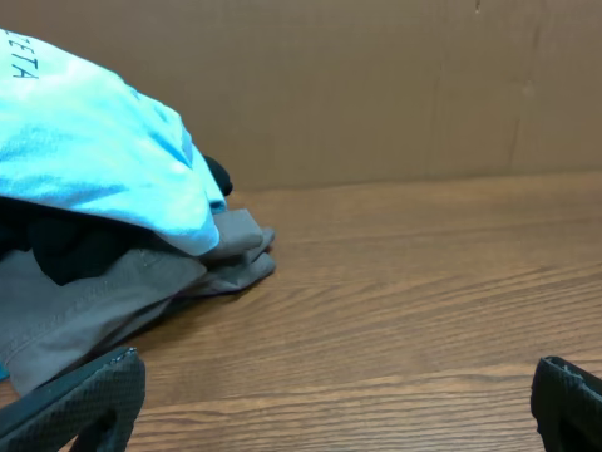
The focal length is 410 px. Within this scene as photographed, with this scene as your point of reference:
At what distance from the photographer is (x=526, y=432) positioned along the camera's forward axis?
0.256m

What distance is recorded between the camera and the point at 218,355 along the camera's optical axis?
33.9cm

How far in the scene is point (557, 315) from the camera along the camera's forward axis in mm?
349

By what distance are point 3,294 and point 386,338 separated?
293 mm

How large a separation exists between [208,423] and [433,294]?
0.750ft

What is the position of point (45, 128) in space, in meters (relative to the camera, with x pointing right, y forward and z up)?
(-0.160, 0.272, 0.061)

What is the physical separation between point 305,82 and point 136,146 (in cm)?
31.0

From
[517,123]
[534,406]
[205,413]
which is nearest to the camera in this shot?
[534,406]

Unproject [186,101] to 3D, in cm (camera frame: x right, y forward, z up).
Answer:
(-15.2, 56.4, 16.8)

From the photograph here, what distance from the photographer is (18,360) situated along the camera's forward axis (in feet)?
1.016

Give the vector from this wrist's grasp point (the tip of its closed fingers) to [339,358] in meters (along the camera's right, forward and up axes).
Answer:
(0.023, 0.231, -0.072)

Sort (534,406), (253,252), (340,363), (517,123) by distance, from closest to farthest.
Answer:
(534,406) → (340,363) → (253,252) → (517,123)

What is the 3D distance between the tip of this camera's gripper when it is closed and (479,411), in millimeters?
233

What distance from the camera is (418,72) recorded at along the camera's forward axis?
562mm

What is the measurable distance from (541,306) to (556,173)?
379mm

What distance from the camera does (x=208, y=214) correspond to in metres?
0.326

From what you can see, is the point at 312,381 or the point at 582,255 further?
the point at 582,255

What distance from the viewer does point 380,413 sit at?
0.279 meters

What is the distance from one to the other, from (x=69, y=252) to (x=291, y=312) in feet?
0.599

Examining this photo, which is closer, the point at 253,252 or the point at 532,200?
the point at 253,252

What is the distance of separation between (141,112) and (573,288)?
17.01 inches

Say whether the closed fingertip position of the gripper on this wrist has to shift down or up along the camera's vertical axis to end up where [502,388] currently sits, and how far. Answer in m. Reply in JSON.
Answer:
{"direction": "down", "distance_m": 0.087}

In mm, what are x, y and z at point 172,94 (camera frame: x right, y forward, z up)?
(-169, 559, 174)

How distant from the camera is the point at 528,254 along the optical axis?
0.439 m

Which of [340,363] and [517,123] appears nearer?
[340,363]

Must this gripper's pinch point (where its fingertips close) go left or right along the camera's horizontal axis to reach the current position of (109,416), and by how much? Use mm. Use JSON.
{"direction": "left", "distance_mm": 48}

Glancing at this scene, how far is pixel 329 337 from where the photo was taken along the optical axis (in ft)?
1.142
